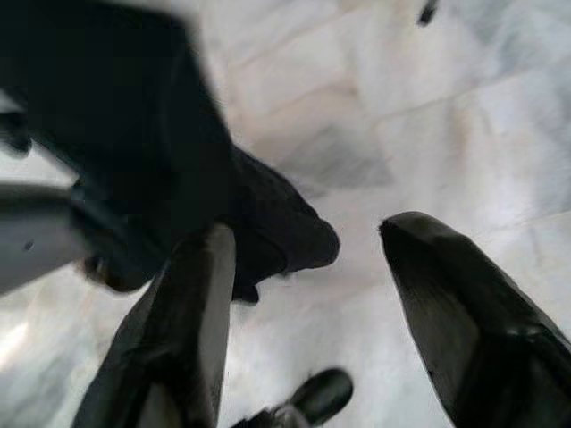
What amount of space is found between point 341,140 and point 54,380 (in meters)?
0.864

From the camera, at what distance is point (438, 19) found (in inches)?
29.61

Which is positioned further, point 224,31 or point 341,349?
point 224,31

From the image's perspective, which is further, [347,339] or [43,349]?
[43,349]

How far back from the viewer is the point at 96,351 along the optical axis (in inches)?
32.75

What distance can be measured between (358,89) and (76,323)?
33.11 inches

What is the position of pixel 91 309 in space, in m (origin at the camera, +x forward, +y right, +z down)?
(0.847, -0.456, 0.225)

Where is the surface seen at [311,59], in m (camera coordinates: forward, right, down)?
(0.811, 0.058, -0.349)

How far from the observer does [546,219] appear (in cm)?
63.6

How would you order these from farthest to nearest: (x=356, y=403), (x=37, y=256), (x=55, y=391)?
(x=55, y=391), (x=356, y=403), (x=37, y=256)

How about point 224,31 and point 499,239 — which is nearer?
point 499,239

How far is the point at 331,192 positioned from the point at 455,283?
2.182 ft

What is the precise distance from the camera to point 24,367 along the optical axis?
2.875 ft

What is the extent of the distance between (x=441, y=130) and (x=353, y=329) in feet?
1.357

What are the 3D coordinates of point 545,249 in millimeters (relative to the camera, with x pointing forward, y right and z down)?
(629, 454, 62)

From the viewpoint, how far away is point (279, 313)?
27.38 inches

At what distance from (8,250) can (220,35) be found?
781mm

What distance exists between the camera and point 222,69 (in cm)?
85.0

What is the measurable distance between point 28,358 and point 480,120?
1147mm

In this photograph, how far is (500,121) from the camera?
68.0cm

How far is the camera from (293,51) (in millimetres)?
823

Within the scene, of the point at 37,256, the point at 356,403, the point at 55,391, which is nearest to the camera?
the point at 37,256

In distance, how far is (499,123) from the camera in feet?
2.231
